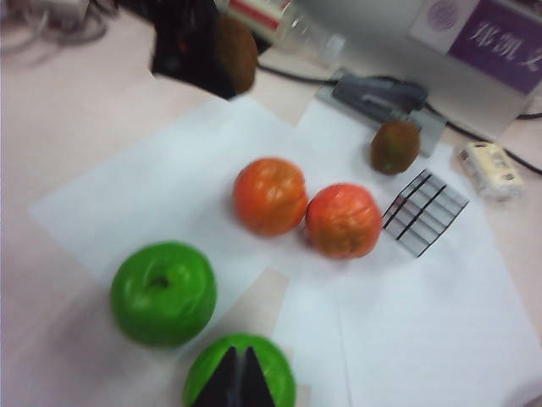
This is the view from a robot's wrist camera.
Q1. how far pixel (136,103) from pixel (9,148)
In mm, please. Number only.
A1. 146

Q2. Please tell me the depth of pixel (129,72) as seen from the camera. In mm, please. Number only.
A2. 508

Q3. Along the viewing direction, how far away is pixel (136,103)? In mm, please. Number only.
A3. 478

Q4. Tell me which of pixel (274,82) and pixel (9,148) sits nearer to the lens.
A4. pixel (9,148)

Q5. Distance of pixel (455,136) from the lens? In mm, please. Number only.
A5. 567

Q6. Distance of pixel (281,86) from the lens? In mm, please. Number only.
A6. 555

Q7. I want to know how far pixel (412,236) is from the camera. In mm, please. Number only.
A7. 416

